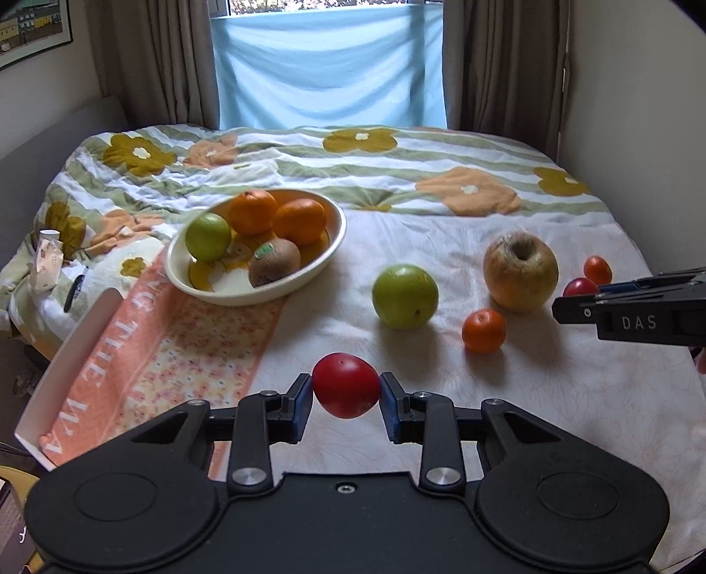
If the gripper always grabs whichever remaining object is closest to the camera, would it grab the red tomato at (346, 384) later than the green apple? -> no
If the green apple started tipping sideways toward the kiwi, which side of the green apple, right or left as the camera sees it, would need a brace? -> left
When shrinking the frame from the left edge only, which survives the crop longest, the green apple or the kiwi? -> the green apple
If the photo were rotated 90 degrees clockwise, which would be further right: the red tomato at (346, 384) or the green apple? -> the green apple
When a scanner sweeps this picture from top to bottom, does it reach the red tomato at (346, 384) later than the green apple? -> yes
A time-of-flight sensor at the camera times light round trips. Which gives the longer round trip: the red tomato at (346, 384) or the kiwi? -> the kiwi
